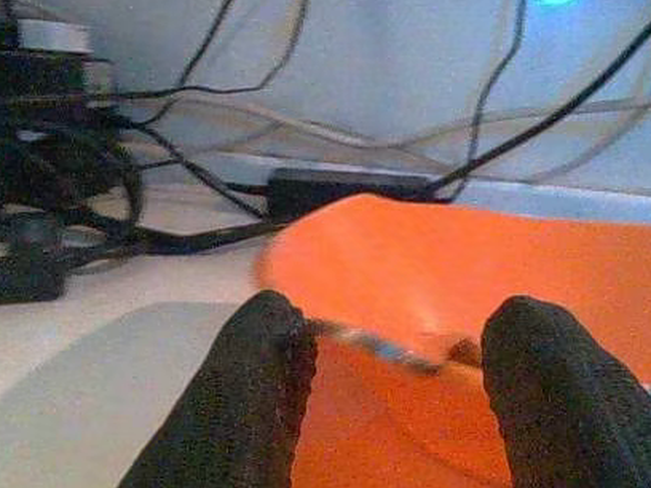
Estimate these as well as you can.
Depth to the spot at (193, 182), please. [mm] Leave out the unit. 567
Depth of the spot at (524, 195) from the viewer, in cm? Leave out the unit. 54.0
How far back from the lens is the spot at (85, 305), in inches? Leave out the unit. 13.2
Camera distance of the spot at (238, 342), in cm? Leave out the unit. 8.6
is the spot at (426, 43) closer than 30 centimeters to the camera No.
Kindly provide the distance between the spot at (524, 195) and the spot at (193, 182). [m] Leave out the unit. 0.281
